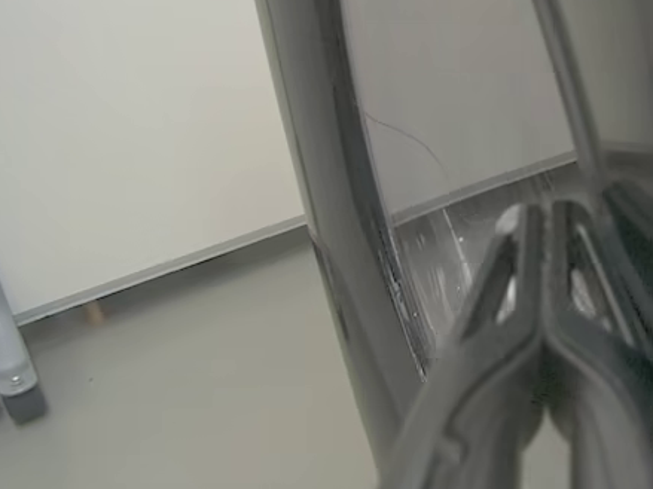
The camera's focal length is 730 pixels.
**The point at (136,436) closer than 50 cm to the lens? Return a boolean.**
False

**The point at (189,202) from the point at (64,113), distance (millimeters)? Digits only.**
218

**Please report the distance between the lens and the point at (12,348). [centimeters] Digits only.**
118.1

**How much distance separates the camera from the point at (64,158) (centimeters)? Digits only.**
117.4

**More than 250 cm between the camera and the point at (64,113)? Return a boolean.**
False

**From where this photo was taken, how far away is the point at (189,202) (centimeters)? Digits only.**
125.9

